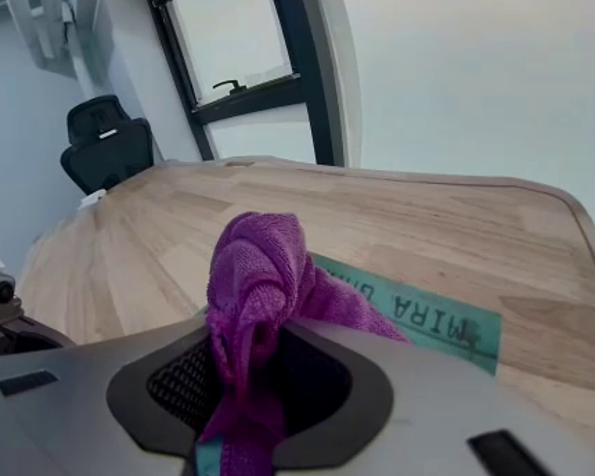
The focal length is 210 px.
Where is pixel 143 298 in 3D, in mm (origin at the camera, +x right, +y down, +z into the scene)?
(-170, 74, 195)

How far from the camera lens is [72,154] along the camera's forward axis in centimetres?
55.2

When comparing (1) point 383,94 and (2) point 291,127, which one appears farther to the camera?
(2) point 291,127

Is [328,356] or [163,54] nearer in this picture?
[328,356]

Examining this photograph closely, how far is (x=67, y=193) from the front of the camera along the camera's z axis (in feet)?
3.438

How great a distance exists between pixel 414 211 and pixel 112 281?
15.93 inches

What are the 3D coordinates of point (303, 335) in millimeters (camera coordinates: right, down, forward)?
(3, 41, 85)

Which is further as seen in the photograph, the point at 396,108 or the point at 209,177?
the point at 396,108

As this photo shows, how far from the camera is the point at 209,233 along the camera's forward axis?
27.8 centimetres

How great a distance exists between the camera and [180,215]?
0.342 meters

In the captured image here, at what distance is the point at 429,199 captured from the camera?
0.833 feet

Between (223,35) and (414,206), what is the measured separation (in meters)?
1.049

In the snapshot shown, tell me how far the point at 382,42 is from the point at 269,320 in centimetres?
73.5

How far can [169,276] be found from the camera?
219 millimetres

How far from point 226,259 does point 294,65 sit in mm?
729

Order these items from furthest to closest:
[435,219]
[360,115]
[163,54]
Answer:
[163,54] → [360,115] → [435,219]

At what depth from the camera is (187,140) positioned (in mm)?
1081

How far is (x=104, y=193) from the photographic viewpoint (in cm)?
64.5

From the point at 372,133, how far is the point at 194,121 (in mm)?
1036

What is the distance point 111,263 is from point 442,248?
1.430 ft

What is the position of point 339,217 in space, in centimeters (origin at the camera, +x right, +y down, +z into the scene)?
(5.2, -2.4, 25.7)

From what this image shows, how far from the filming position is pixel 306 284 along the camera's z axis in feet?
0.379

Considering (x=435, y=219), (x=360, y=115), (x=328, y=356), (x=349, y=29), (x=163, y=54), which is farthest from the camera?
(x=163, y=54)
